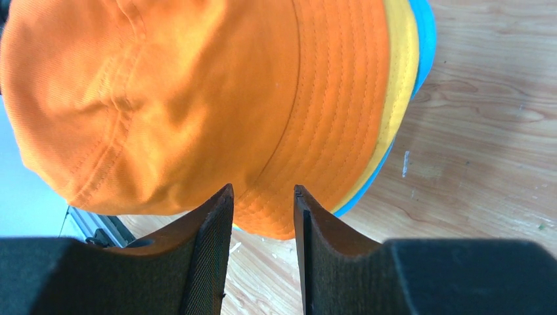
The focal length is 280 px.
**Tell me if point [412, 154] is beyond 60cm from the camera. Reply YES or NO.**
NO

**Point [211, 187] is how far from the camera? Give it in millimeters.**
The depth is 149mm.

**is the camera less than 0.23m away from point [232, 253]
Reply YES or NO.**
NO

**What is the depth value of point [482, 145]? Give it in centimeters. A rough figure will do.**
Close to 24cm.

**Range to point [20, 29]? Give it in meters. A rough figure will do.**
0.11m from the camera.

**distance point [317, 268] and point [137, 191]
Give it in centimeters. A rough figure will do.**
Approximately 10cm.

